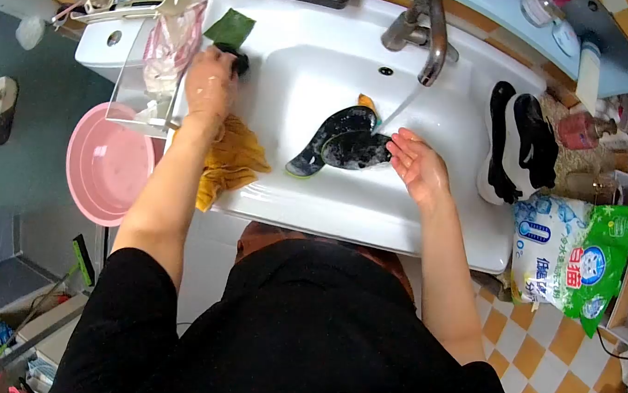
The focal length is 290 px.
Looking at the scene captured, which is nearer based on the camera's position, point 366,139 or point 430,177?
point 430,177

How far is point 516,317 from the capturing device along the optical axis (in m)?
0.98

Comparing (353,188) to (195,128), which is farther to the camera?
(353,188)

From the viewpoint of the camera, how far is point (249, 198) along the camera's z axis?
54.3 centimetres

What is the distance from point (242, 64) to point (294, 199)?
0.30m

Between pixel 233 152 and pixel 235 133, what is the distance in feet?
0.12

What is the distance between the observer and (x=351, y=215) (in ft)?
1.89

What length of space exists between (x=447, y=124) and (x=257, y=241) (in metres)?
0.50

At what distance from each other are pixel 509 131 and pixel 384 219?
330mm

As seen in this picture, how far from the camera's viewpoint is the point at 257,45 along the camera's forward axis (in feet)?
1.74

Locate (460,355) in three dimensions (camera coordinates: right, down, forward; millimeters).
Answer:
(187, 191, 280)

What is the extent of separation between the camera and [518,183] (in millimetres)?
427

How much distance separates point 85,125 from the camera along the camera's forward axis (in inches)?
28.82

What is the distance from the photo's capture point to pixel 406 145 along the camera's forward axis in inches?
19.59

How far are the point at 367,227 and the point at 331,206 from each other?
8.5 centimetres

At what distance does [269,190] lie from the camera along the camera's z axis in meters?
0.56

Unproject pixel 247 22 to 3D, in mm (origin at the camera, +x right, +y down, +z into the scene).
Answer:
(-132, -371, 515)

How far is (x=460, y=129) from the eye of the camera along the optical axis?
1.919 ft

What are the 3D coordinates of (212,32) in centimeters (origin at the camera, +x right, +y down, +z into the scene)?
(-20.4, -35.0, 50.3)

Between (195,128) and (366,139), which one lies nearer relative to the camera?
(195,128)

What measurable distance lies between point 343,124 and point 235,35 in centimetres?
31.7
